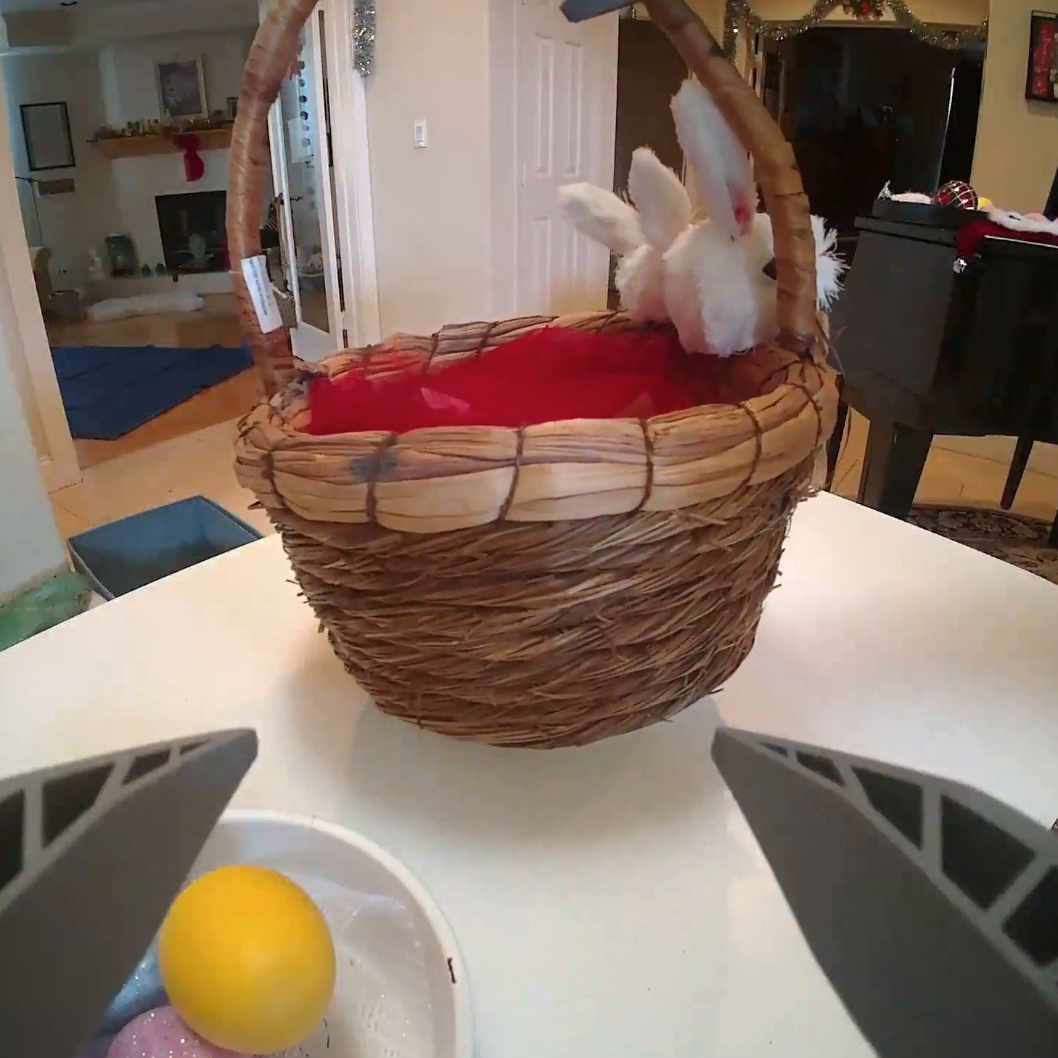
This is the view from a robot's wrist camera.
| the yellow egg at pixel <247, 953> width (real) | 0.040m |
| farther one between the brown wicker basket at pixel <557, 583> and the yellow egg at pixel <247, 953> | The brown wicker basket |
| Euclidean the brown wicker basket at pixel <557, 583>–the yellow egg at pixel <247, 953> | 0.128m |
